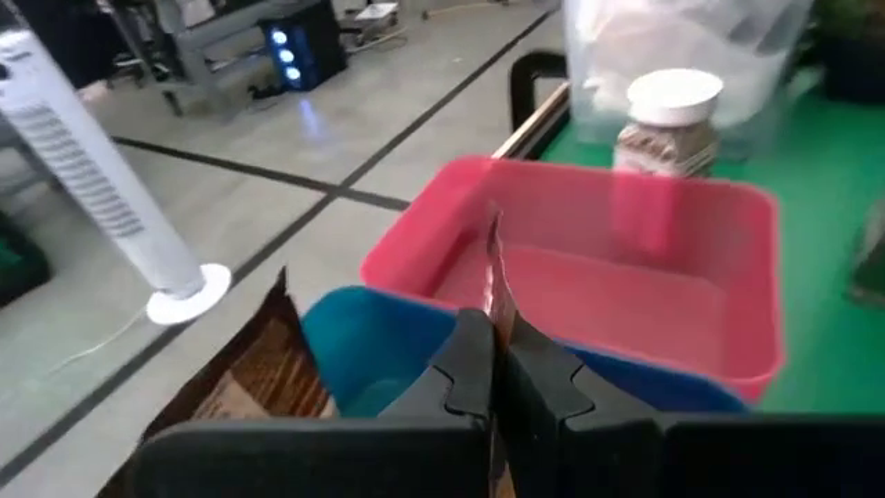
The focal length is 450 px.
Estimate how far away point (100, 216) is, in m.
1.364
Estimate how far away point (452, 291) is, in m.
0.300
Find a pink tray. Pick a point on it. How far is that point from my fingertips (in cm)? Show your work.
Where the fingertips would meet: pixel (488, 331), depth ~ 11.0 cm
Pink tray: pixel (640, 253), depth ~ 27.9 cm
Forward = object depth - fingertip depth = 27.9 - 11.0 = 16.9 cm
Right of the fingertips ~ 11.1 cm
Down from the fingertips ~ -1.9 cm
Total distance = sqrt(forward**2 + right**2 + down**2) = sqrt(16.9**2 + 11.1**2 + (-1.9)**2) = 20.3 cm
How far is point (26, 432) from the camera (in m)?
1.331
